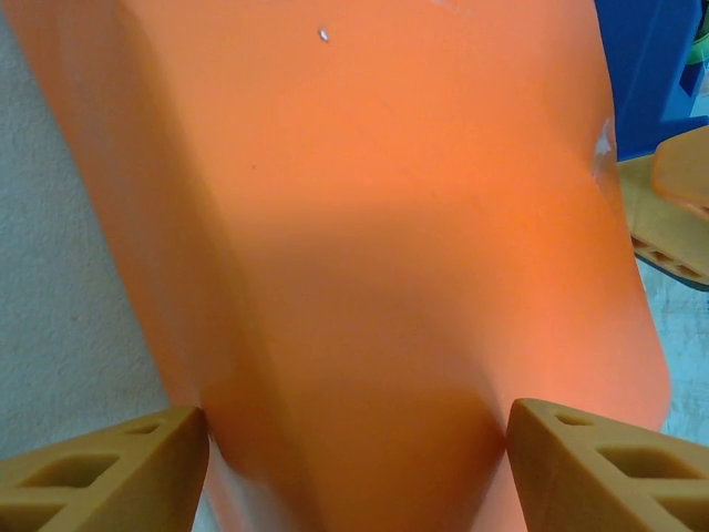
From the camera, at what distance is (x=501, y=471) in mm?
91

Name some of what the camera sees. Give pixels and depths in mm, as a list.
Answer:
- paper (366, 222): 71 mm

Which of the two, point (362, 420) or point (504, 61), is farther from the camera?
point (504, 61)

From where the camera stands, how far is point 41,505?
2.33 inches

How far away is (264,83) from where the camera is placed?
0.203 feet

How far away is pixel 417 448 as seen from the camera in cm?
7.5

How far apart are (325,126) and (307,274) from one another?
0.023 meters

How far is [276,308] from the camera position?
0.198 feet

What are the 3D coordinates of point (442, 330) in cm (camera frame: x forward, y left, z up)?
(8.1, -1.7, -1.3)

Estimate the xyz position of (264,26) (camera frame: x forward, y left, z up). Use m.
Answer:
(0.063, 0.013, 0.035)

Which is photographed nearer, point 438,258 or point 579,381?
point 438,258

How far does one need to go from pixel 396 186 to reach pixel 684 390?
0.501 metres

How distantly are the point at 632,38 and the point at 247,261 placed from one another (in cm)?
36.7

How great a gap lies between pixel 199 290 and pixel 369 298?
0.087ft

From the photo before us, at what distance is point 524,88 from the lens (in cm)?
10.8

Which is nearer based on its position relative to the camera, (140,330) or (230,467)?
(230,467)

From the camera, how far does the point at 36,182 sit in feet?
0.334

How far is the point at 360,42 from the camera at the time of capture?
0.243 ft
